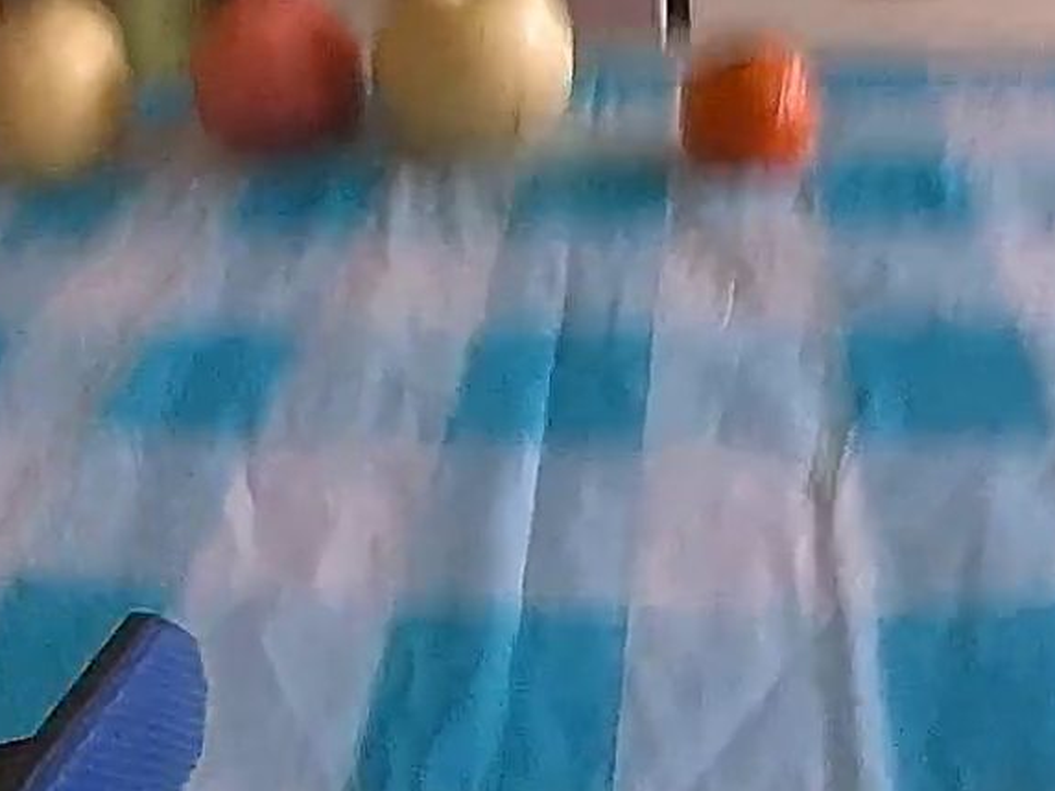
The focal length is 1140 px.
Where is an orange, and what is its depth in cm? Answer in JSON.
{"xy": [747, 100], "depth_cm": 40.4}
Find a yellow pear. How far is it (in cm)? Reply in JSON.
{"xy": [50, 82], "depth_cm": 42.3}
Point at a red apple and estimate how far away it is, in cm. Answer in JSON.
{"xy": [277, 67], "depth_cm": 42.9}
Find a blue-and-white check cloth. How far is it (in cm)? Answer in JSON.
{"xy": [664, 561], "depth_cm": 26.6}
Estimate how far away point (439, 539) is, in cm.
27.4
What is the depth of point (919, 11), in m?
1.418
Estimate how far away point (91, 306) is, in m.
0.367
